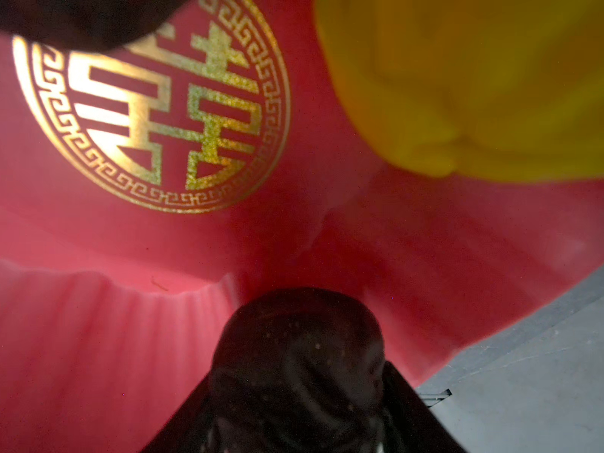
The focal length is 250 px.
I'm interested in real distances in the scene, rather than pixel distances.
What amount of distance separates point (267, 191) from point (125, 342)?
0.258 ft

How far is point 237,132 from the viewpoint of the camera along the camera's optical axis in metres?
0.074

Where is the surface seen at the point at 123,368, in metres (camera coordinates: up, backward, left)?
(-0.051, -0.098, 0.068)

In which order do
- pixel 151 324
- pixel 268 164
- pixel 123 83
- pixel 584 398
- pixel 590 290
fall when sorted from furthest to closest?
1. pixel 584 398
2. pixel 590 290
3. pixel 151 324
4. pixel 268 164
5. pixel 123 83

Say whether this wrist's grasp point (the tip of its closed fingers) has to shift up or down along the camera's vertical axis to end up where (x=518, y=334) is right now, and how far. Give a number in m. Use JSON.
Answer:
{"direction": "down", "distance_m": 0.089}

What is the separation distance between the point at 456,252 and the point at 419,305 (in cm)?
2.5

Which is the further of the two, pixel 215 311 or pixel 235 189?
pixel 215 311

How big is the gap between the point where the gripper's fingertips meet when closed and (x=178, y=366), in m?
0.053

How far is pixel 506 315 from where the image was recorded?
91mm

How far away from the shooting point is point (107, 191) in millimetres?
75

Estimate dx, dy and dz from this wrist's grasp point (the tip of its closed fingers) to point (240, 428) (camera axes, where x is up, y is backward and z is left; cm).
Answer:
(-0.2, 2.3, 1.8)

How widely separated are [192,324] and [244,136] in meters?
0.080

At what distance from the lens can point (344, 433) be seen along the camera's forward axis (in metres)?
0.070

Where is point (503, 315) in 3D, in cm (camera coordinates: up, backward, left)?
(-3.0, -9.1, -7.4)

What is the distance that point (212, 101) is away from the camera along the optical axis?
0.219 ft

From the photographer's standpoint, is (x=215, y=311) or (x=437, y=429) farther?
(x=215, y=311)

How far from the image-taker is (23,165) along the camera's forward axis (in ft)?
0.215

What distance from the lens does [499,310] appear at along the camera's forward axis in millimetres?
92

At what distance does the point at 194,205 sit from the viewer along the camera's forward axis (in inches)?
3.33

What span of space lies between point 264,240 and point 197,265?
0.090ft

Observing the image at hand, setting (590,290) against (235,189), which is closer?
(235,189)

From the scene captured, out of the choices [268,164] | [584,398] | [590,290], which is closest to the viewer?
[268,164]

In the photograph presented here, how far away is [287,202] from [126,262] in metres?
0.060

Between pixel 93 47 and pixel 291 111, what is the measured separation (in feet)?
0.150

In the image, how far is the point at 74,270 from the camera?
88 mm

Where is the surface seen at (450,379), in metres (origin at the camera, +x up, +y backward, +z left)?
(-0.233, -0.409, -0.243)

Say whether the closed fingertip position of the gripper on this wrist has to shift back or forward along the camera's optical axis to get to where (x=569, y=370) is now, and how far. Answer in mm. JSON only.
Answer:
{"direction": "forward", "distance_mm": 297}
